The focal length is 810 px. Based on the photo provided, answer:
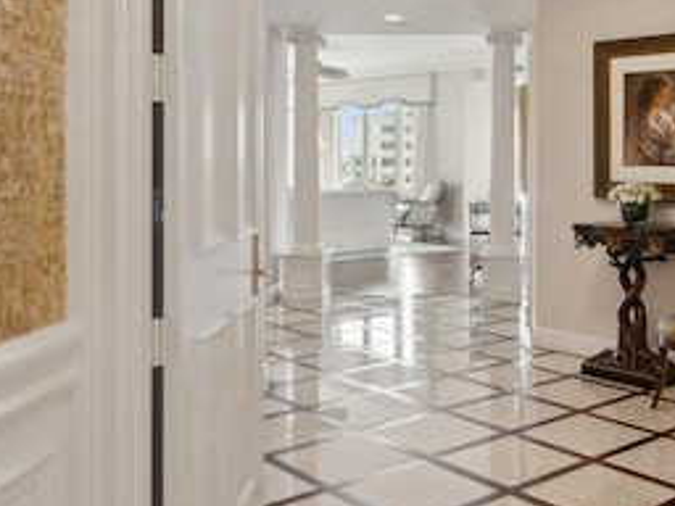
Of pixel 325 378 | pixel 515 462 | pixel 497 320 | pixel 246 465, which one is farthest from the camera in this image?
pixel 497 320

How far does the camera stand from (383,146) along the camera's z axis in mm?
14652

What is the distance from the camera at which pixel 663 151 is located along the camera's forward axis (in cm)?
476

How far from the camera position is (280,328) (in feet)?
21.7

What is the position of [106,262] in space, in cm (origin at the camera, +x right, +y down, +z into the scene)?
(-50, 1, 197)

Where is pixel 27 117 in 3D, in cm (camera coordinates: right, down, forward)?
(-62, -29, 178)

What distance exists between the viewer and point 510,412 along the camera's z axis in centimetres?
429

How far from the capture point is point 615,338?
5264mm

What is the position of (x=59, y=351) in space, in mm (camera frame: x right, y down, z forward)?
(-562, 194, 1877)

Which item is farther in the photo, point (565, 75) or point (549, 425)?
point (565, 75)

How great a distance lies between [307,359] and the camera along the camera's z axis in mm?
5613

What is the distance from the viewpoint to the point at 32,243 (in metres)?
1.82

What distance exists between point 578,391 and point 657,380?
0.54 meters

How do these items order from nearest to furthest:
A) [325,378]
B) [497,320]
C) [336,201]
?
[325,378] < [497,320] < [336,201]

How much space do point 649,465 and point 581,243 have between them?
1715mm

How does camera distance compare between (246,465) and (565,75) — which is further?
(565,75)

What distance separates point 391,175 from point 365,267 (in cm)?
477

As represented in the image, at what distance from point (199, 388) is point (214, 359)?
0.14 meters

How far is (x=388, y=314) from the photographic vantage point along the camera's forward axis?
23.2 ft

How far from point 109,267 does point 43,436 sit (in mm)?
366

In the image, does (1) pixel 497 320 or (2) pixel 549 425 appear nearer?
(2) pixel 549 425

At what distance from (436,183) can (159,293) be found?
38.6 feet

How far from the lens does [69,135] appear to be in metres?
1.90
